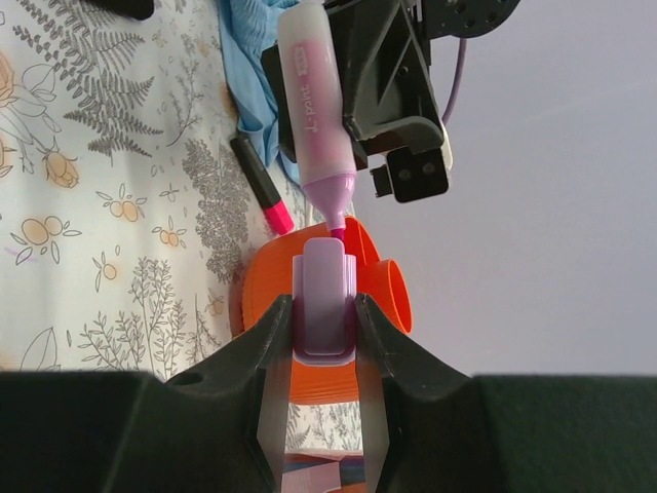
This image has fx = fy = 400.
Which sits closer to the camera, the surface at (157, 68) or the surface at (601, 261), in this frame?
the surface at (157, 68)
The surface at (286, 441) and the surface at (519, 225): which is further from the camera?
the surface at (519, 225)
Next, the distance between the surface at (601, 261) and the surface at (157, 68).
24.7 in
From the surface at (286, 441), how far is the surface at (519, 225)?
19.8 in
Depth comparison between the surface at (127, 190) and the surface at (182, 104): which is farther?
the surface at (182, 104)
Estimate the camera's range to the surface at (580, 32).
24.9 in
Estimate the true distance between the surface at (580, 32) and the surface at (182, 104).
25.4 in
